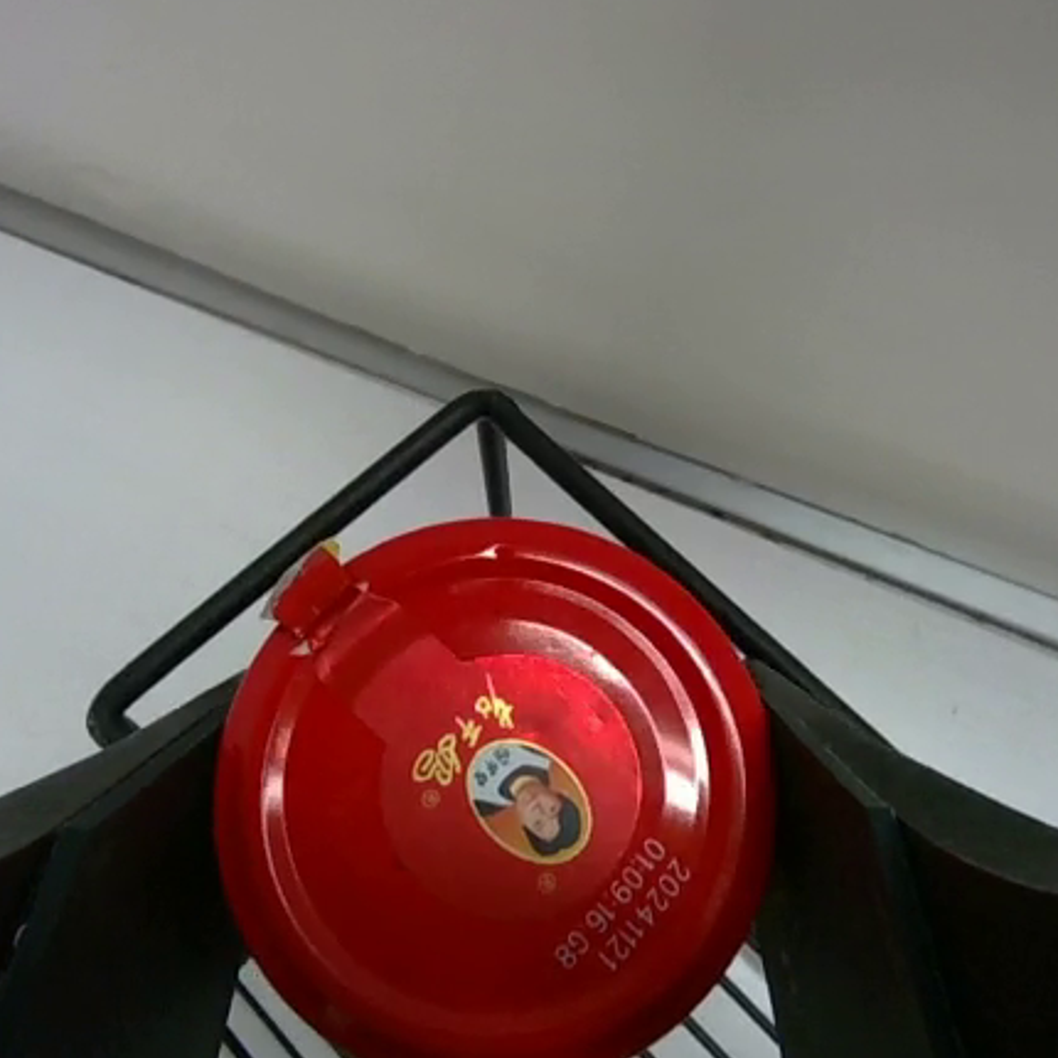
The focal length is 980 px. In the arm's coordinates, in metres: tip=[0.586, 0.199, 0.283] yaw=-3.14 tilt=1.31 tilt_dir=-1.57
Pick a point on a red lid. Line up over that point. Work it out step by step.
Red lid: at (490, 798)
Going straight down, the gripper lands at: (504, 683)
Gap right in the picture ≈ 0.000 m
Gap up in the picture ≈ -0.024 m
Picture right, in the arm's axes = (cos(yaw), sin(yaw)) = (cos(-3.14), sin(-3.14)) = (-1.000, -0.002)
Picture up, in the arm's axes = (-sin(yaw), cos(yaw)) = (0.002, -1.000)
Move = gap right · picture right + gap up · picture up = 0.000 · (-1.000, -0.002) + (-0.024) · (0.002, -1.000) = (0.000, 0.024) m
Target = tip + move = (0.586, 0.199) + (0.000, 0.024) = (0.586, 0.223) m
Length of the move = √(0.000² + 0.024²) = 0.024 m
Lined up before moving (within 0.02 m)? 0.024 ≥ 0.02, so no
